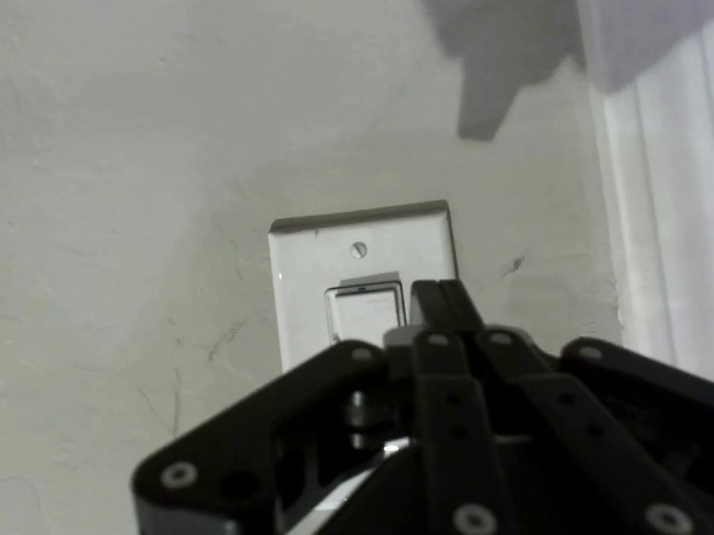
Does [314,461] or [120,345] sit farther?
[120,345]

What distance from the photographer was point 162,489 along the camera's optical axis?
3.25 inches

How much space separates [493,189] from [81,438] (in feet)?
0.72

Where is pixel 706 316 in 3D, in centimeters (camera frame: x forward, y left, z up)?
(23.0, -14.5, -2.1)

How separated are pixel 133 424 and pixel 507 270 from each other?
184 millimetres

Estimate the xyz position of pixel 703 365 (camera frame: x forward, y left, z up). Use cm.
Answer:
(22.8, -14.2, -4.1)

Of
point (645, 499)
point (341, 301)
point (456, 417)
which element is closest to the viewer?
point (645, 499)

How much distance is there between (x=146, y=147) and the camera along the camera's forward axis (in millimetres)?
260

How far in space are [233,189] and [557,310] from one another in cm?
15.5

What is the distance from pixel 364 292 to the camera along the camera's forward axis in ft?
0.77

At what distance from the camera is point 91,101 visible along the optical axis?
0.26 meters

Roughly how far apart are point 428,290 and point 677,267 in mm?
134

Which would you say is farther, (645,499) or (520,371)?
(520,371)

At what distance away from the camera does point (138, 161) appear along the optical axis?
0.852ft

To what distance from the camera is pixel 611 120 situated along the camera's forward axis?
240 millimetres

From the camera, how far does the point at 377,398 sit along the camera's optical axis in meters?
0.12

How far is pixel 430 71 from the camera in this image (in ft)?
0.82

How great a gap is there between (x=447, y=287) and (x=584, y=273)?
0.10m

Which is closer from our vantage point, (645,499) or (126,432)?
(645,499)

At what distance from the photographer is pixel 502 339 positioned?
0.431ft

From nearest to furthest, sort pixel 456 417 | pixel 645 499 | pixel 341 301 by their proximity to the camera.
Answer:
pixel 645 499 → pixel 456 417 → pixel 341 301

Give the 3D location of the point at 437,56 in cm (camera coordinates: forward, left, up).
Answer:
(25.1, -3.7, 9.6)
